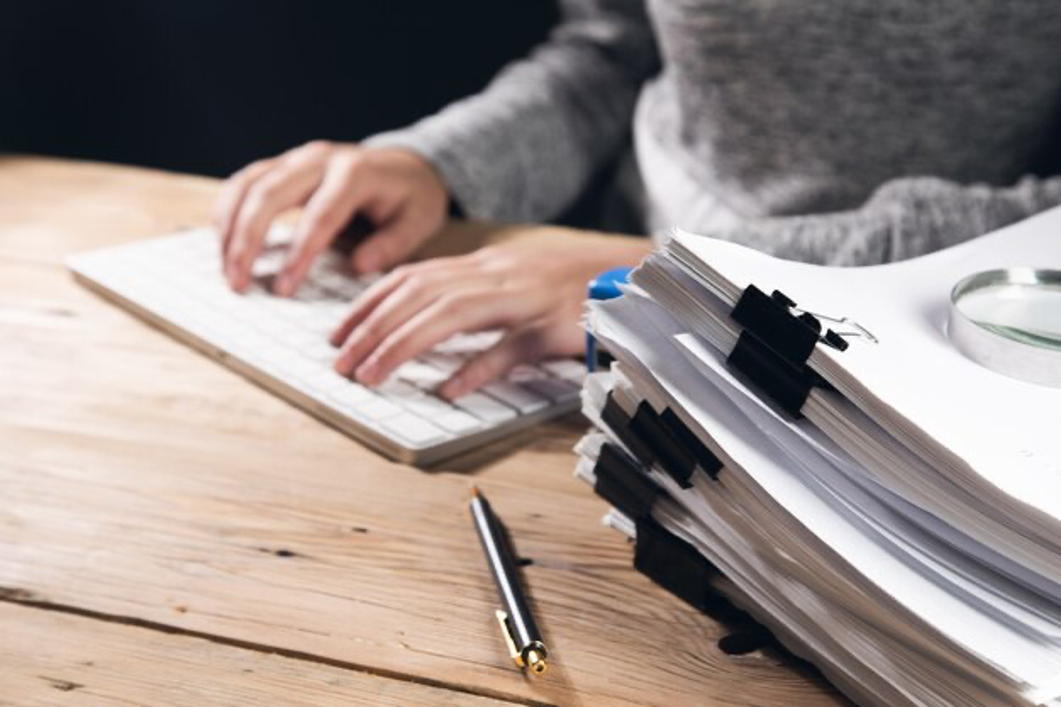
**Question:** Roughly how far is the black binder clip located at column 783, row 345 from the white computer keyboard located at column 307, row 351 in the actual scene (centimeters)? Return JSON.
**Answer:** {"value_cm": 31.4}

**Question:** Give me the depth of the white computer keyboard located at column 307, row 351. Use centimeters. Return JSON.
**Answer:** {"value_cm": 84.2}

**Question:** In terms of depth, which comes first from the camera: point column 144, row 387 or the black binder clip located at column 783, row 345? Return JSON.
**Answer:** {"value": "black binder clip located at column 783, row 345"}

**Question:** Guess how far the black ballpoint pen located at column 509, row 590 is from the lens. Use centimeters. Return JSON.
**Answer:** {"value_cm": 67.3}

**Question:** which one is more distant point column 768, row 153 or point column 126, row 368
Return JSON.
**Answer:** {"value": "point column 768, row 153"}

**Question:** What's the depth of point column 424, row 217 in this frame (centimeters)? Return JSON.
**Answer:** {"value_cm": 101.7}

**Question:** I'd like to know the distance between the black ballpoint pen located at column 509, row 590 and point column 144, row 387. Use centimeters. Return JSON.
**Answer:** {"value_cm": 24.4}

